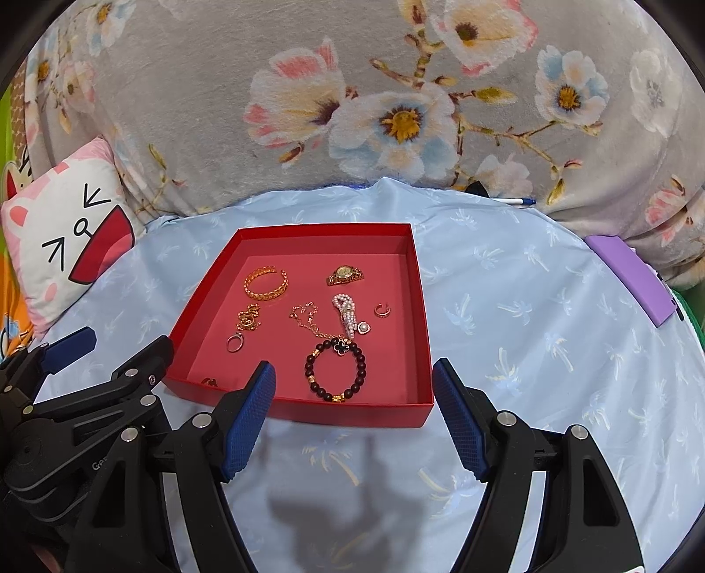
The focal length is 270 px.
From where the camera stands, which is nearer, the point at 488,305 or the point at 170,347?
the point at 170,347

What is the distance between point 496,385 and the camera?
22.2cm

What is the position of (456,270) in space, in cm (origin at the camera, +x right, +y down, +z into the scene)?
(13.3, -3.3, 33.6)

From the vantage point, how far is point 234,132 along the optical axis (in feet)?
1.264

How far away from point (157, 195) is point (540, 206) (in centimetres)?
82.4

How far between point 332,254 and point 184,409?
0.888 ft

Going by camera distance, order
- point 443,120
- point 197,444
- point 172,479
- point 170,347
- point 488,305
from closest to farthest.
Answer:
point 197,444 → point 170,347 → point 172,479 → point 488,305 → point 443,120

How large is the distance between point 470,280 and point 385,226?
12.9 centimetres

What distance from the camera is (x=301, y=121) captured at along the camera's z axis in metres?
0.378

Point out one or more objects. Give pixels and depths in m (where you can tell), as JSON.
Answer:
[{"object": "beaded bracelet", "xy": [336, 370]}, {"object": "red tray", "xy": [418, 310]}, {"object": "blue bedsheet", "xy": [528, 318], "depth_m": 0.281}]

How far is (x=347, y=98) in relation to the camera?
0.343m

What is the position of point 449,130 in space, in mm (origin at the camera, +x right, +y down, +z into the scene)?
(158, -276, 374)

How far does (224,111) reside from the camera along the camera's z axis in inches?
13.68

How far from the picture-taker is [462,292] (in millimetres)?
312

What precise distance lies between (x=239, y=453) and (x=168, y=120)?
55.5 cm

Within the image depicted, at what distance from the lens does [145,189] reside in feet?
1.498

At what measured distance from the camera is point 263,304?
0.317 meters
